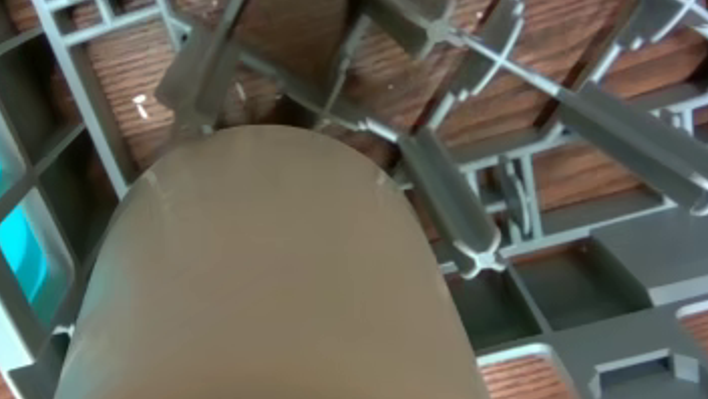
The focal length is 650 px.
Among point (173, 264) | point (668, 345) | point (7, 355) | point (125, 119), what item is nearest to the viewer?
point (173, 264)

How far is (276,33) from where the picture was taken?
209 mm

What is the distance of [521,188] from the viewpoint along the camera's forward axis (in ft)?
0.751

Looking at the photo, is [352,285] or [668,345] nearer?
[352,285]

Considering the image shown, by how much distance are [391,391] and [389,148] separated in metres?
0.154

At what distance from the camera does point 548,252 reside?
23.9 cm

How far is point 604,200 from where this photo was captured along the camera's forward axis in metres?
0.243

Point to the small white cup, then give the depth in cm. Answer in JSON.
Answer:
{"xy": [266, 351], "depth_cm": 7.5}

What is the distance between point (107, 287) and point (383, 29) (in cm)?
14.5

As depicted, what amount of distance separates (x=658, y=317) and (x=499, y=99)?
83 millimetres

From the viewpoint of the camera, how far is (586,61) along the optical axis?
0.731 ft

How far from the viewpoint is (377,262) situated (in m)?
0.095

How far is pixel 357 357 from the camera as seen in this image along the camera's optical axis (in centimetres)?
7.8

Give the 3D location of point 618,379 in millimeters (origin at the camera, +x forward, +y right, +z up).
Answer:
(184, 71, -49)

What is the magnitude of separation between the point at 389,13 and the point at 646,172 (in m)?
0.079

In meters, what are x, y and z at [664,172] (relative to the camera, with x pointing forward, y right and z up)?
(0.162, 0.071, 0.006)

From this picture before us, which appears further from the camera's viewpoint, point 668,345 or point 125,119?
point 125,119

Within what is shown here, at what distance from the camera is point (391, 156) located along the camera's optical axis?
227mm
